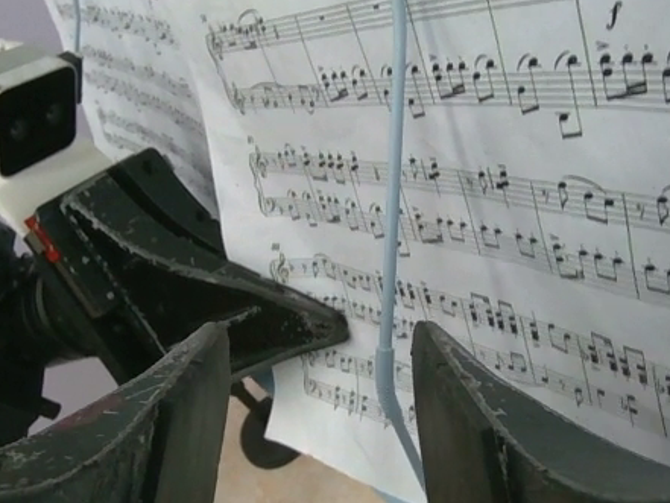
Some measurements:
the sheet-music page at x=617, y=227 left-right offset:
6cm right.
